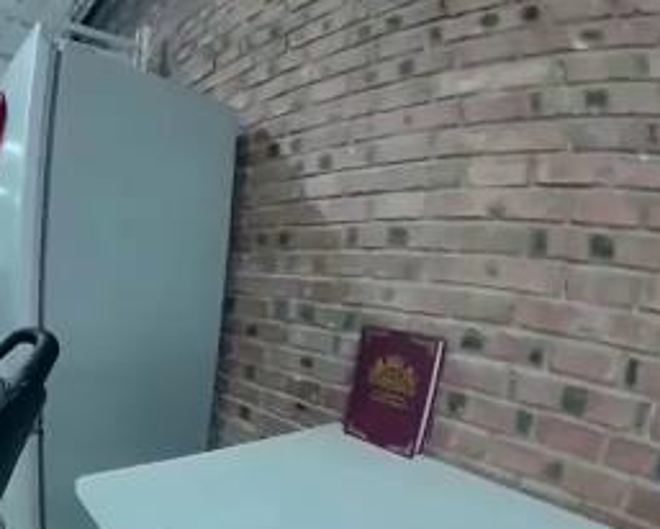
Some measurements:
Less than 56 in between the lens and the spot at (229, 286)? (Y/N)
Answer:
Y
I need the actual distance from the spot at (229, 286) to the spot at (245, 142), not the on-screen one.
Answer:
About 16.5 in.
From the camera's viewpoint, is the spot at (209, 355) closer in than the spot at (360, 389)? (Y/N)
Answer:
N
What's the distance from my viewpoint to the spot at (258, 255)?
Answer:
41.8 in or so.
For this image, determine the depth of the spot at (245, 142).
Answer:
I'd say 44.8 in.
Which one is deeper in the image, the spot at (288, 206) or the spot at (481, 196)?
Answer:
The spot at (288, 206), it's more distant.
